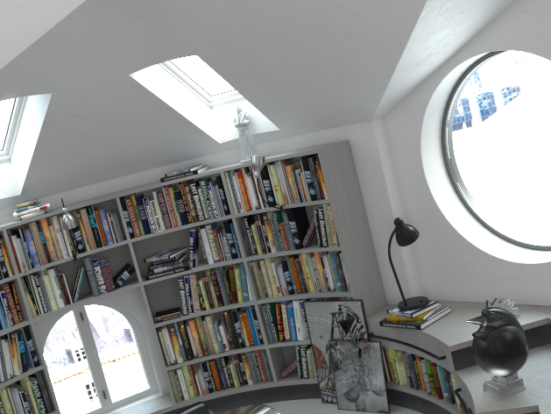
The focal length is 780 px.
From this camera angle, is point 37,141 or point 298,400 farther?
point 298,400

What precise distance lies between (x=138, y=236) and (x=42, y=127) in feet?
4.20

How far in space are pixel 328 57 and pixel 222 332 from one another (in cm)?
279

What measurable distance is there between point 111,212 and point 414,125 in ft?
8.97

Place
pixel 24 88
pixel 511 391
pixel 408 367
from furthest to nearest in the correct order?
pixel 408 367 → pixel 24 88 → pixel 511 391

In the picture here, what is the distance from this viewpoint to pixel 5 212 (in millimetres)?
6425

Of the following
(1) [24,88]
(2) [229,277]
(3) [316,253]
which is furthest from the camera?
(2) [229,277]

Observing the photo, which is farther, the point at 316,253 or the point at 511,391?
the point at 316,253

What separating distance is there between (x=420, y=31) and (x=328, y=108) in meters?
1.44

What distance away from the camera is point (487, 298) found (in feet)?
18.6

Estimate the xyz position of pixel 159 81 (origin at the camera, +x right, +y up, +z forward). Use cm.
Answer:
(-88, 95, 589)

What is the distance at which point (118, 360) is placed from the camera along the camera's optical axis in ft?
108

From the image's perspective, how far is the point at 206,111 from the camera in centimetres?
645

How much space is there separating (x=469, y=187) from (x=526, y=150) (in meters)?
2.15

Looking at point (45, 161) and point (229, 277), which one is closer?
point (45, 161)

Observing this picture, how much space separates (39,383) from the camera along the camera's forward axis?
20.4 feet

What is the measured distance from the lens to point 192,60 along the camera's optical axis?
19.9m

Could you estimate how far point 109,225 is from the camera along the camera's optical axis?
21.2 feet

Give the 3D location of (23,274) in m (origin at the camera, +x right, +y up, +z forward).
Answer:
(-1.99, -0.53, 6.15)

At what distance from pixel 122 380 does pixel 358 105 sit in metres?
29.2

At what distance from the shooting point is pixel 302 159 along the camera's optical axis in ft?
19.8

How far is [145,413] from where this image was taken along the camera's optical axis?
21.9 feet

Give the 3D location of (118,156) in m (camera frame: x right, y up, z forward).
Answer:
(-1.31, 0.42, 6.48)
